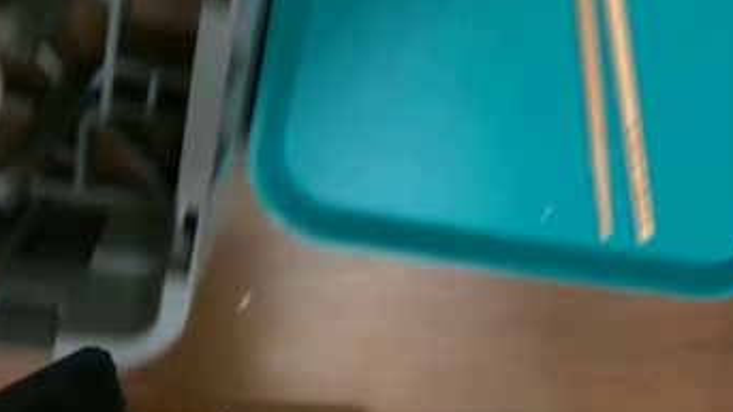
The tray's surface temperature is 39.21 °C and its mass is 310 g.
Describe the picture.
A blurry view shows a teal tray with two slim tan sticks like chopsticks on it, beside a grey bin of jumbled items on a brown wood-look surface, with a dark gripper tip at the lower left.
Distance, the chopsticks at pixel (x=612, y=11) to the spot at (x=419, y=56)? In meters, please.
0.090 metres
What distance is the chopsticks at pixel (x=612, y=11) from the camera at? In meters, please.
0.298 metres
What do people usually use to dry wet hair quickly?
A hair dryer
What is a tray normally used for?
A tray is normally used for holding or carrying things such as food and dishes.
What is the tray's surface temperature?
The tray's surface temperature is 39.21 °C.
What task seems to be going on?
The gripper seems to be moving or sorting items between a bin and a tray, though the exact step isn't clear.
